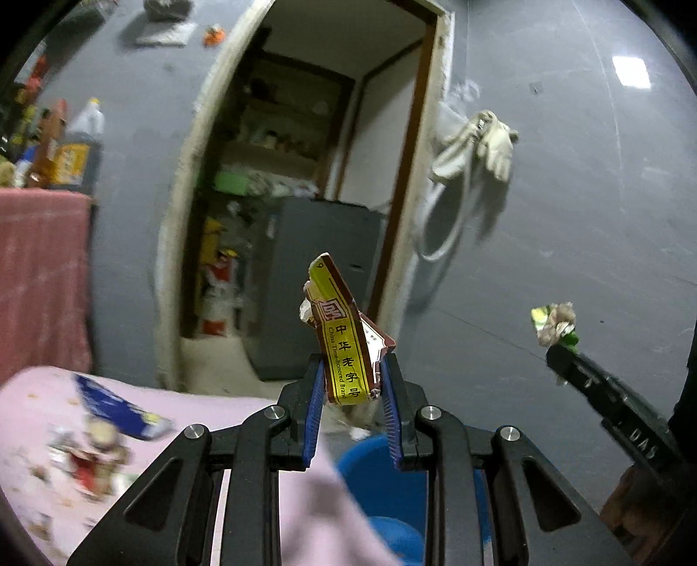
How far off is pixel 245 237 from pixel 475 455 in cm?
167.0

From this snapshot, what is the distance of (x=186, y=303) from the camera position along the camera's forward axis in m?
1.323

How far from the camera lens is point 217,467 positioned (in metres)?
0.061

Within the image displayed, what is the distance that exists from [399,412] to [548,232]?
71.6 centimetres

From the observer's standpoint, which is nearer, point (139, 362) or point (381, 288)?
point (139, 362)

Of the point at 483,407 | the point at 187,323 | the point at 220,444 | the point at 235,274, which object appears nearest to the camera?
the point at 220,444

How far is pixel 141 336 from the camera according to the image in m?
0.555

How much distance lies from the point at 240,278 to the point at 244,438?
5.363ft

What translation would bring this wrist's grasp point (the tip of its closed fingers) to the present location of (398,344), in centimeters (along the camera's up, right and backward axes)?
(-15.2, 17.6, -82.7)

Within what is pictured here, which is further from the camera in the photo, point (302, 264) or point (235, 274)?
point (235, 274)

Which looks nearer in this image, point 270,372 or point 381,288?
point 381,288

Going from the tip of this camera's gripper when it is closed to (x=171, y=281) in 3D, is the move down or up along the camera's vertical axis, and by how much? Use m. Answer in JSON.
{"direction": "up", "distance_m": 0.066}

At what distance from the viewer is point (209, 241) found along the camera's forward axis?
4.567ft

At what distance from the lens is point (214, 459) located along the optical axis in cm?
6.2

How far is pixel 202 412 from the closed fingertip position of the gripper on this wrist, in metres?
0.249

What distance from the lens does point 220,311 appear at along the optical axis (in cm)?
148.2

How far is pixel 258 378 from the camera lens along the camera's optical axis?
3.915 ft

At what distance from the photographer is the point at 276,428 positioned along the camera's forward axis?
0.072m

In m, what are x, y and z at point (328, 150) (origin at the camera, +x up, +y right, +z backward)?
(1.082, -0.164, -1.819)

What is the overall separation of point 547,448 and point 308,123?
2288mm

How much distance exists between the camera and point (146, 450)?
6.90 inches

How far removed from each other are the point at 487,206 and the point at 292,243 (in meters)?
0.743

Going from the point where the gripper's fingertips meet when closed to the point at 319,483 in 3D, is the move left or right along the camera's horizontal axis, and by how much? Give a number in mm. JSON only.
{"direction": "left", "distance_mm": 30}

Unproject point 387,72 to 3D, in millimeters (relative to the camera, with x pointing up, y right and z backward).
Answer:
(1512, 254, -1355)

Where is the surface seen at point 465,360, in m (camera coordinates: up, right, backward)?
(-0.207, 0.358, -0.758)

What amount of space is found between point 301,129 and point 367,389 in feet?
6.949

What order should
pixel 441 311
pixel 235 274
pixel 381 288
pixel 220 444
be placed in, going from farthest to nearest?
1. pixel 235 274
2. pixel 381 288
3. pixel 441 311
4. pixel 220 444
